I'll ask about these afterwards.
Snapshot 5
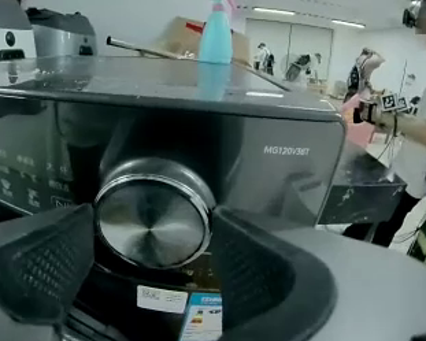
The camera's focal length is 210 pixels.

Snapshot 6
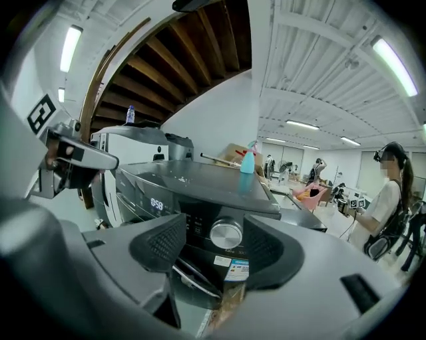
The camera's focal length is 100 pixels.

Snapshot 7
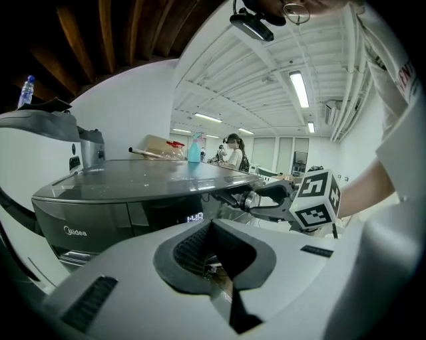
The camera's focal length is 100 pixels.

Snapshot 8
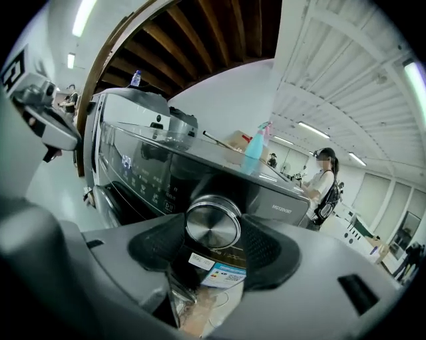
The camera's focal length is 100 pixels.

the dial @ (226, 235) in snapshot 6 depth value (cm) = 17
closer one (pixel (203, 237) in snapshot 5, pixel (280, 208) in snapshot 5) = pixel (203, 237) in snapshot 5
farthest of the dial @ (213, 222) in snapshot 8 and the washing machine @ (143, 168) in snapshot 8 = washing machine
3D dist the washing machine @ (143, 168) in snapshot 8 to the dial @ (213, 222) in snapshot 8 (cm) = 12
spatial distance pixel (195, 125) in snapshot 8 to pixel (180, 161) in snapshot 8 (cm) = 137
